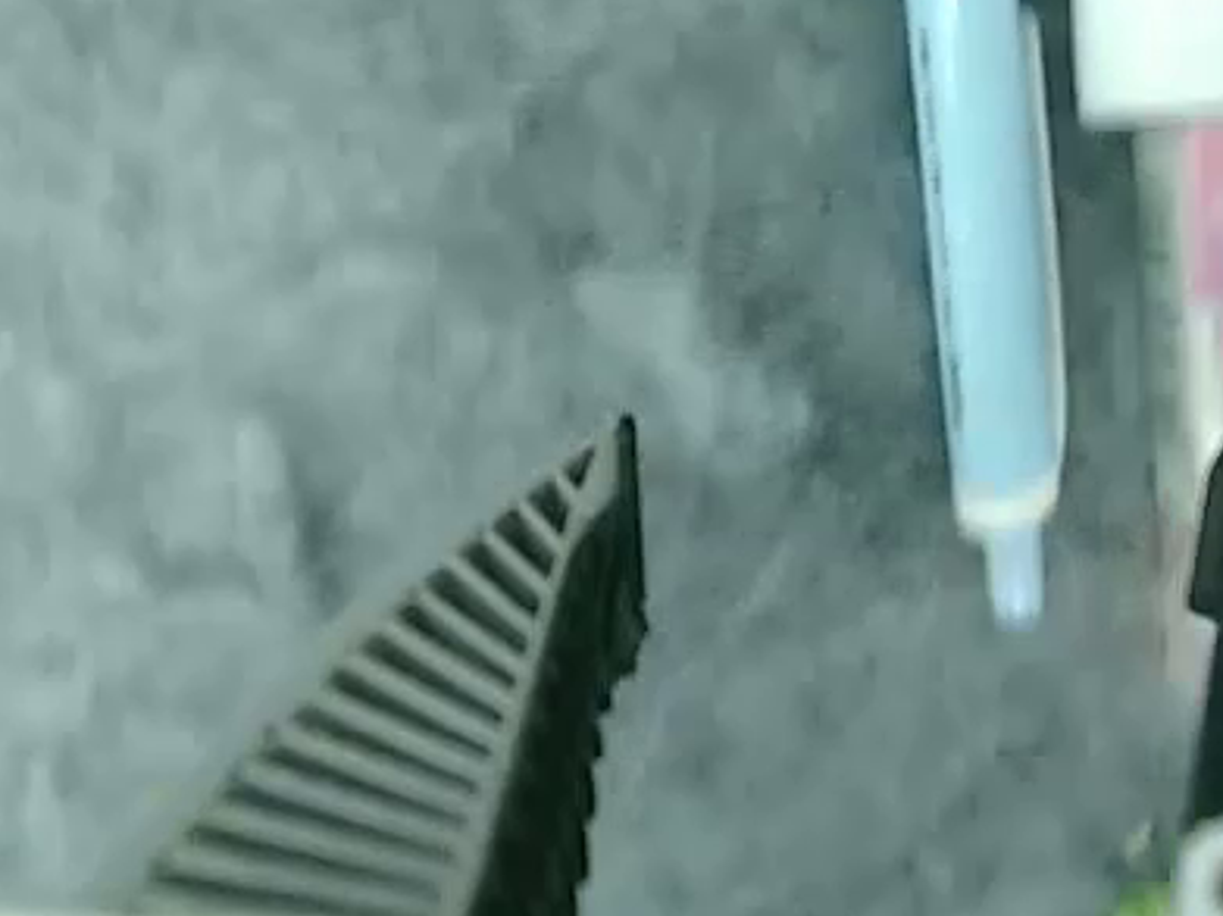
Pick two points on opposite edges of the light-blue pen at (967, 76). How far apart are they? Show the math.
Real size ≈ 1.3 cm
Edge pixels: (910, 82), (1040, 69)
Size in pixels = √((1040 − 910)² + (82 − 69)²) = 131 px
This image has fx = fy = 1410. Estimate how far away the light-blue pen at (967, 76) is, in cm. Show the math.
Distance = focal length × real size ÷ size in pixels = 1410 × 1.3 ÷ 131 = 14.0 cm
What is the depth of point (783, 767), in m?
0.14
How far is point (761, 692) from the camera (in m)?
0.14
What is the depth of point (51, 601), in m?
0.13
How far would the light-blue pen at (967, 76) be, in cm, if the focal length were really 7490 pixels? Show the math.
Distance = focal length × real size ÷ size in pixels = 7490 × 1.3 ÷ 131 = 74.3 cm
